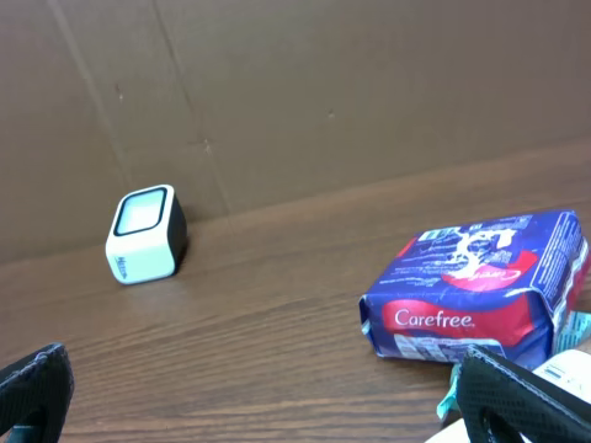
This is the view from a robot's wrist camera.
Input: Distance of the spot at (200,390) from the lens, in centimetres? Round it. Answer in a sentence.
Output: The range from the camera to the spot at (200,390) is 33 cm.
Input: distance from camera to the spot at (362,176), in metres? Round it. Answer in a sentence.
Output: The spot at (362,176) sits 0.63 m from the camera.
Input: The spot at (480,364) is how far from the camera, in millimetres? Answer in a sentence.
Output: The camera sees the spot at (480,364) at a depth of 88 mm.
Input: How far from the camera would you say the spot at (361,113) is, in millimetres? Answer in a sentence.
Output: The distance from the camera to the spot at (361,113) is 586 mm.
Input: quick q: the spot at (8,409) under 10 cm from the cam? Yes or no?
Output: Yes.
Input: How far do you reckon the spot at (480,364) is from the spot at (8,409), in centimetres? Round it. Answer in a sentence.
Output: The direct distance between the spot at (480,364) and the spot at (8,409) works out to 9 cm.
